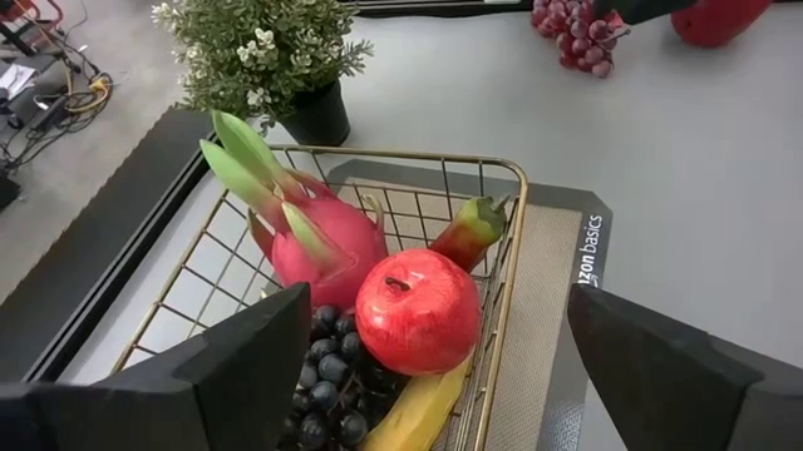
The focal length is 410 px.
- Pick the pepper as your reference: is the pink dragon fruit at (319, 244) to the left or to the right in the frame?
= left
- In the image, to move the pepper to the banana, is the direction down or up?
= down
- The banana is the goal: which vertical direction on screen gets the red apple there?
= down
- In camera-relative terms, what left/right, up/down and forward/back movement carries the pink dragon fruit at (319, 244) to the position of the red apple at (418, 311)? [centimeters] Use signs: + is right and down and forward.
= +6.5, +3.7, -3.8
